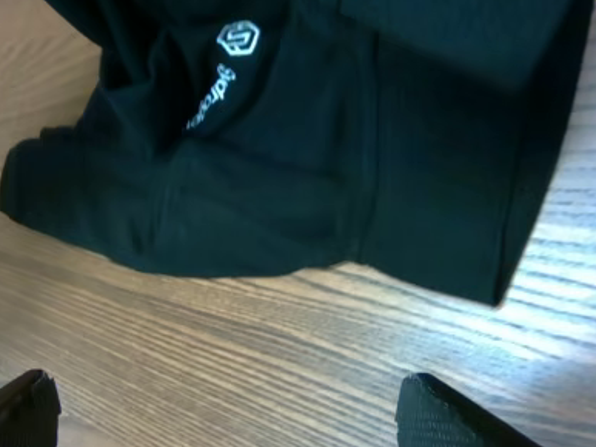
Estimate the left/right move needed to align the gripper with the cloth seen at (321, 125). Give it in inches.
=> right 1.9
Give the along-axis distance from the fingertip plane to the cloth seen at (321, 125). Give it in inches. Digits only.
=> 7.3
